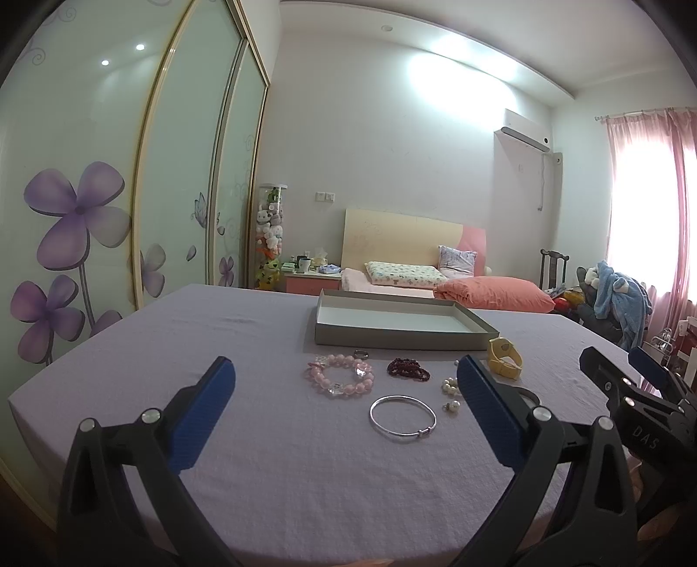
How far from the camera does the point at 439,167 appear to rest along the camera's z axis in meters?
2.382

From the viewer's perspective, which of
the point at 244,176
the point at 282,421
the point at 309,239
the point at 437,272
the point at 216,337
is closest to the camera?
the point at 282,421

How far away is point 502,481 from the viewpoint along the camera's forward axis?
15.8 cm

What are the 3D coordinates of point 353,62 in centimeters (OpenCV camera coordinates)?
(5.6, -227.5, 204.8)

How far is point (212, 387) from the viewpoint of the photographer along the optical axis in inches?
3.28

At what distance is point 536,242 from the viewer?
2.654 meters

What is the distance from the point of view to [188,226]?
4.045 feet

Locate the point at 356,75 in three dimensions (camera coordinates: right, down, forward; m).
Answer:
(0.094, -2.100, 2.093)

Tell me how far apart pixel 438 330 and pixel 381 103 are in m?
2.521

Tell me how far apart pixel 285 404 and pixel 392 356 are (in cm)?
18.9

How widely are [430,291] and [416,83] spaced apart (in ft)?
7.045

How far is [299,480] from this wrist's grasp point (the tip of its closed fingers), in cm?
13.0

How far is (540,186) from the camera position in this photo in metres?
2.509

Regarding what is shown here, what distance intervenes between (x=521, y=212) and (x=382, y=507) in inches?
129.36

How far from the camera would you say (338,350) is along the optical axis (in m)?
0.395

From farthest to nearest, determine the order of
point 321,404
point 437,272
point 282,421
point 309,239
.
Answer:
point 309,239 > point 437,272 > point 321,404 > point 282,421

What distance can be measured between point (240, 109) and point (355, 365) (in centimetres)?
203.1

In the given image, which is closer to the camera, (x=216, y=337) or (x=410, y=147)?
(x=216, y=337)

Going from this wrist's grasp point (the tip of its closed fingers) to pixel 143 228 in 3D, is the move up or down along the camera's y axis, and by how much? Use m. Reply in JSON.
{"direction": "up", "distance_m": 0.256}

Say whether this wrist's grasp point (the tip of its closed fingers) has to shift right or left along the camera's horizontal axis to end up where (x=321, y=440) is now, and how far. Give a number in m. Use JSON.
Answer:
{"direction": "left", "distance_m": 0.024}

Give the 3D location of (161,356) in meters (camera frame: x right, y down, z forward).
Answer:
(-0.257, 0.099, 0.295)

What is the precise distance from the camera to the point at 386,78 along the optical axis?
83.37 inches

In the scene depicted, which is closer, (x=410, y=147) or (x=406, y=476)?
(x=406, y=476)

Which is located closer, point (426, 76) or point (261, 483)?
point (261, 483)

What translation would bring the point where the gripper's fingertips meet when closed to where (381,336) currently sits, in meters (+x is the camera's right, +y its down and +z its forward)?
(0.052, 0.044, 0.277)

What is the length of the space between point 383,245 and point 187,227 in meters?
1.693

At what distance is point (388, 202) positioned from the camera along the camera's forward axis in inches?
95.35
